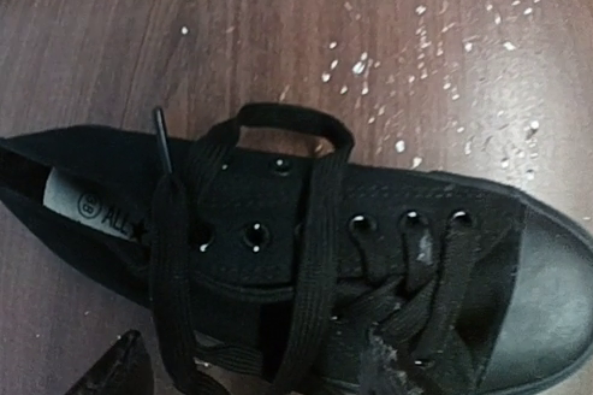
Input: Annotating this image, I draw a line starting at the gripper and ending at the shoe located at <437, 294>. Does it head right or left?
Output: Right
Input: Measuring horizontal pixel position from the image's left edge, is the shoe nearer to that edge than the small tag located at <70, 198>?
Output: No
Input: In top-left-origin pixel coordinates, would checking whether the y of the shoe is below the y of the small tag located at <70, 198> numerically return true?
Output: No
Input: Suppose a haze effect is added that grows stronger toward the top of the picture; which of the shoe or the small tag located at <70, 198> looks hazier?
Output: The small tag
